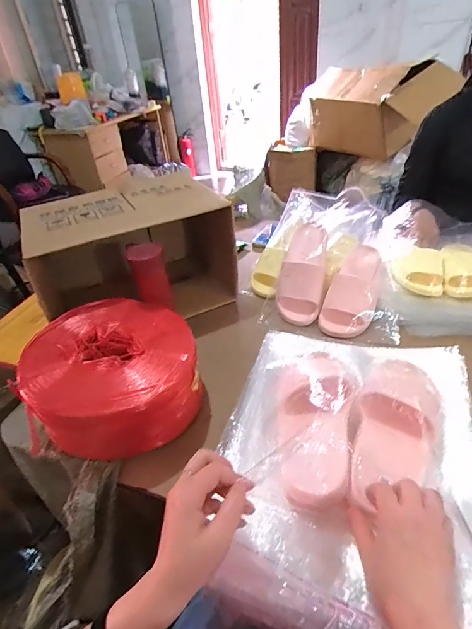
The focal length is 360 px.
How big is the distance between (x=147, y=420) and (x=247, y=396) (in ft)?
0.50

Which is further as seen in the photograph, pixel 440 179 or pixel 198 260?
pixel 440 179

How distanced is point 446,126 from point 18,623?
158.4cm

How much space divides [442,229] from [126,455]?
1.02 metres

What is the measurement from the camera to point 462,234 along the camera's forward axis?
3.284ft

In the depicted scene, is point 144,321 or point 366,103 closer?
point 144,321

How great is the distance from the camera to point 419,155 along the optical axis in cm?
117.0

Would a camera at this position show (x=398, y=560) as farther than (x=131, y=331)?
No

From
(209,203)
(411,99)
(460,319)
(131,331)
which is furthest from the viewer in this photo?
(411,99)

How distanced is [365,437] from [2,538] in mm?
835

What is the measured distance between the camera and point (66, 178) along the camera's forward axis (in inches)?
89.10

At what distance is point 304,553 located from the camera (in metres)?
0.40

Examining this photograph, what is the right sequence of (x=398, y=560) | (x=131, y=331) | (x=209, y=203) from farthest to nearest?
(x=209, y=203)
(x=131, y=331)
(x=398, y=560)

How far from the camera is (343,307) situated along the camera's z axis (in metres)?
0.77

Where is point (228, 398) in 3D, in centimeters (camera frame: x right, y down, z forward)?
(-1.3, 15.0, 64.0)

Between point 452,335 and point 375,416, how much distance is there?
1.168 feet

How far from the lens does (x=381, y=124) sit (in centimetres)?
238.4

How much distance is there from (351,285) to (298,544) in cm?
51.7

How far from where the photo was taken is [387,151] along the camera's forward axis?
2458mm

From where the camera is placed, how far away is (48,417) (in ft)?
1.74

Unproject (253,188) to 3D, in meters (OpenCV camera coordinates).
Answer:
(0.068, -0.481, 1.366)

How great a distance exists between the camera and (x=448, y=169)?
3.762 ft

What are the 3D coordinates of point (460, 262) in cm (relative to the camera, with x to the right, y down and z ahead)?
(52.5, -12.2, 84.2)
